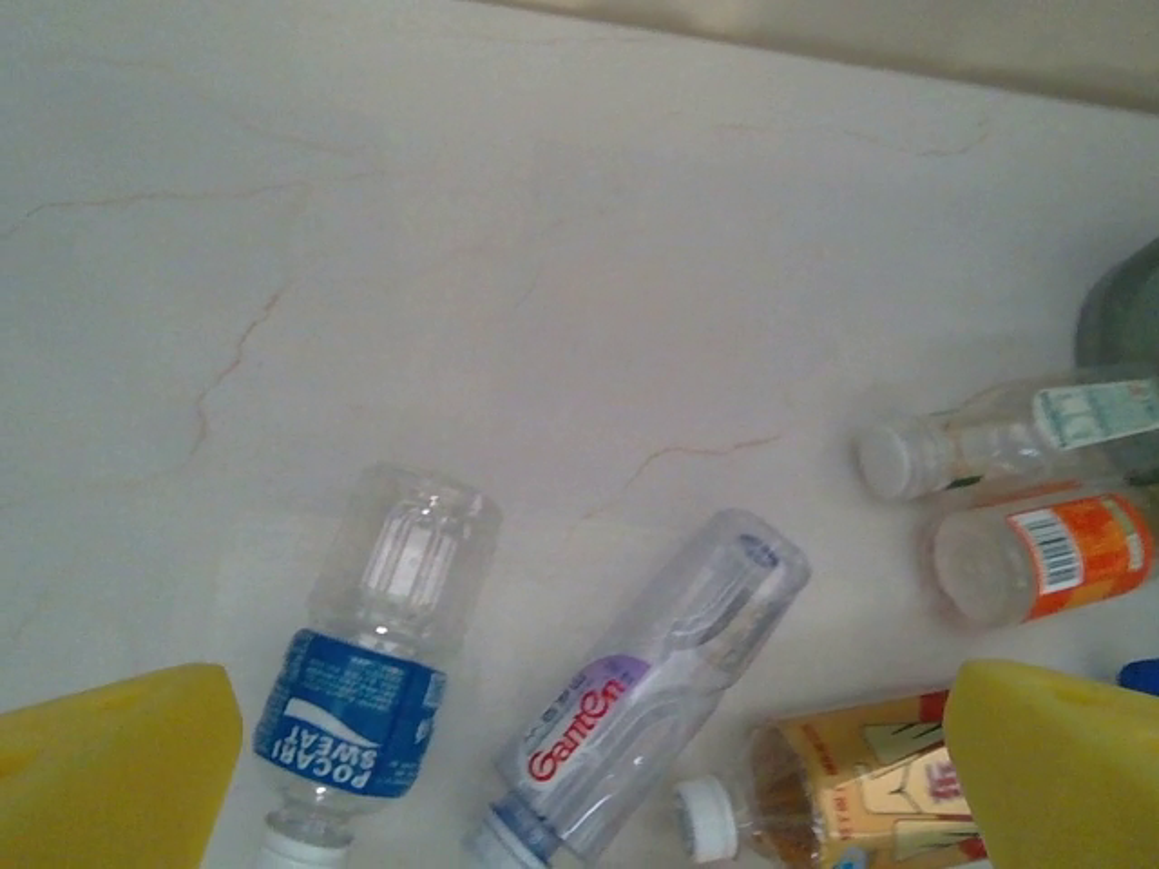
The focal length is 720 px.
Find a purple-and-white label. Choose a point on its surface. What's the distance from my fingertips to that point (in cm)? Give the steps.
Where the fingertips would meet: pixel (592, 698), depth ≈ 9.4 cm
Purple-and-white label: pixel (565, 728), depth ≈ 27.1 cm
Ahead = object depth − fingertip depth = 27.1 − 9.4 = 17.7 cm
Right of the fingertips ≈ -0.7 cm
Down from the fingertips ≈ 7.8 cm
Distance = √(ahead² + right² + down²) = √(17.7² + (-0.7)² + 7.8²) = 19.4 cm
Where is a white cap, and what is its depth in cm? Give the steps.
Pixel: (701, 797)
Edge pixels: (682, 825), (733, 814)
Span in pixels = √((733 − 682)² + (825 − 814)²) = 52 px
Physical span ≈ 2.1 cm
Distance = focal length × physical span ÷ span in pixels = 720 × 2.1 ÷ 52 = 29.1 cm
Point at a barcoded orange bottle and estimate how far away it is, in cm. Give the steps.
Pixel: (1011, 562)
Edge pixels: (1037, 496), (1060, 611)
Span in pixels = √((1060 − 1037)² + (611 − 496)²) = 117 px
Physical span ≈ 5.5 cm
Distance = focal length × physical span ÷ span in pixels = 720 × 5.5 ÷ 117 = 33.8 cm
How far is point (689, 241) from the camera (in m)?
0.416
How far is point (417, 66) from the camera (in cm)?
42.3
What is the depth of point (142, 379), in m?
0.335
